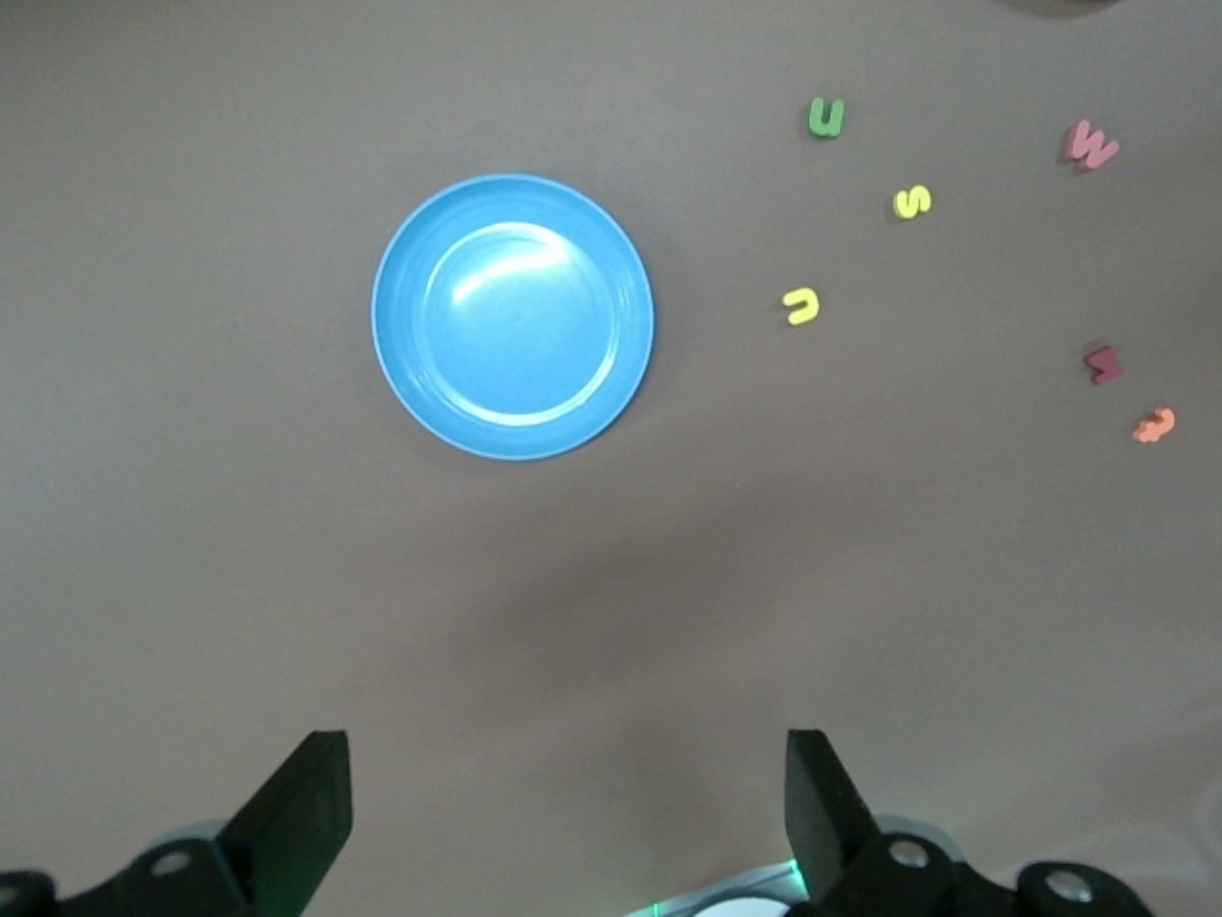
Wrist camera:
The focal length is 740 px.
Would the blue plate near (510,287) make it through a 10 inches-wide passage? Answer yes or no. Yes
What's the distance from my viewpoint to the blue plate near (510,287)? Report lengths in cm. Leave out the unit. 53.1
